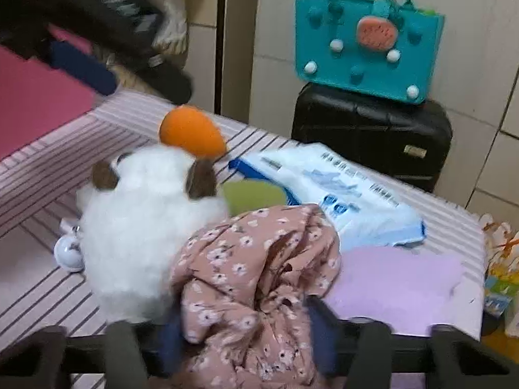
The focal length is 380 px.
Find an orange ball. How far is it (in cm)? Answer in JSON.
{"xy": [186, 128], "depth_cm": 27.2}
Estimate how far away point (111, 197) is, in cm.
14.7
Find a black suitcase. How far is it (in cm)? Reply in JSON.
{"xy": [404, 141], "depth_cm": 71.9}
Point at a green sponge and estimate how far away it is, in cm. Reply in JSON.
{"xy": [246, 194], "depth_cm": 20.2}
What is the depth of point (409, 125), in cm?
70.5
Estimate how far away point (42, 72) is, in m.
0.285
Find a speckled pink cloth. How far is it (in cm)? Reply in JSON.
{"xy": [246, 272], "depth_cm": 12.4}
